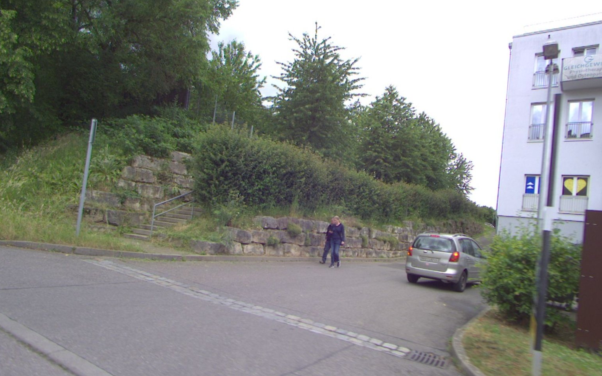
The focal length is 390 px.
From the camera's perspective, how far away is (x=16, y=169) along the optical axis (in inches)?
492

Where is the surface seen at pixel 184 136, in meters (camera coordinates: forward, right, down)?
(18.12, -5.36, -2.25)

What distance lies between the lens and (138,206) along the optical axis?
13200 mm

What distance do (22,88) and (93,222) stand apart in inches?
215

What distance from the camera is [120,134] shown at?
14979mm

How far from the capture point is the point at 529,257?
21.9 ft

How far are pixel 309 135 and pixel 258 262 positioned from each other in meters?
14.6

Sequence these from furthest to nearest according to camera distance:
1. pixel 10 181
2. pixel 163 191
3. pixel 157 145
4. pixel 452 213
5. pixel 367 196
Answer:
pixel 452 213
pixel 367 196
pixel 157 145
pixel 163 191
pixel 10 181

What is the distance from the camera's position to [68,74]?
17.4m

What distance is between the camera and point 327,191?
695 inches

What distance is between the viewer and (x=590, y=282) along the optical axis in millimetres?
5862

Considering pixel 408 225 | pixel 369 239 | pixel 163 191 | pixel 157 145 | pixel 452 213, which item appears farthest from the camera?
pixel 452 213

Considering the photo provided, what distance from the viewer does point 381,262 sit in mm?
18692

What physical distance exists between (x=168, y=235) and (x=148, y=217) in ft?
8.04

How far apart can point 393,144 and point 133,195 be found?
26778mm

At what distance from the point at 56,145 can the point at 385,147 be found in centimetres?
2689

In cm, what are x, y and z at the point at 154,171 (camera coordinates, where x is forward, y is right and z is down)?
(1431, -531, -58)

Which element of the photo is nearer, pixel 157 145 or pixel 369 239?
pixel 157 145

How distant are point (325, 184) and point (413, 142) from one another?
20.4m

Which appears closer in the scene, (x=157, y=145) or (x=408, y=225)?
(x=157, y=145)

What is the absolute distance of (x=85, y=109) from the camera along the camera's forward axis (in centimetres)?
1852

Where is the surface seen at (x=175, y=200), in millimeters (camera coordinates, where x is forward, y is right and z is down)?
(14645, -4665, 480)

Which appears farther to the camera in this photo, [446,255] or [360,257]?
[360,257]
